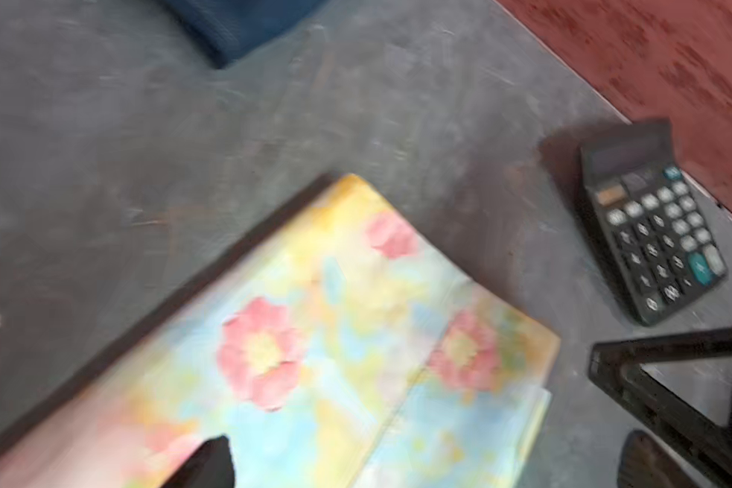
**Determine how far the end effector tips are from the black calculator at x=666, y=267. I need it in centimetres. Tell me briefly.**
Estimated at 37.0 centimeters.

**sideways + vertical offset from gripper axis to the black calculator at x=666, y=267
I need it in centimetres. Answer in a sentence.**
Go 19.9 centimeters right and 15.7 centimeters down.

